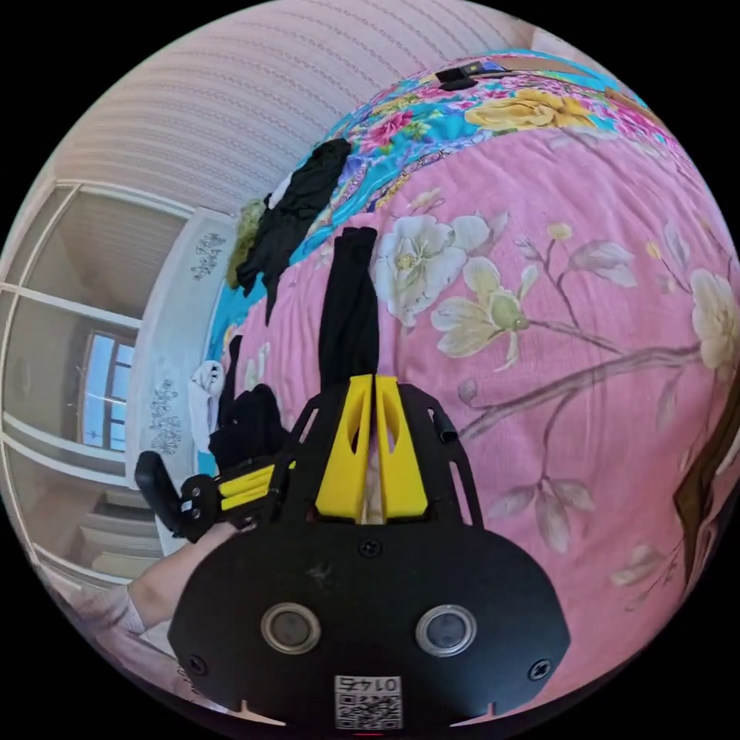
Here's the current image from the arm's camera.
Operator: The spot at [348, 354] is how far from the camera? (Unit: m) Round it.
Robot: roughly 0.20 m
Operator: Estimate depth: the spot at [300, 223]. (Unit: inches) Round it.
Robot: roughly 16 in
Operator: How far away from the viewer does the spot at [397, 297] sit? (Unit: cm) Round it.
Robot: roughly 18 cm
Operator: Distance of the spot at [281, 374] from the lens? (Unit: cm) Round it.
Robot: roughly 32 cm
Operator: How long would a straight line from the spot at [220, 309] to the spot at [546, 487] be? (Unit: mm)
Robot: roughly 1369 mm
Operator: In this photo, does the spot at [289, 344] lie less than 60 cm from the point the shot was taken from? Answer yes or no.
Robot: yes
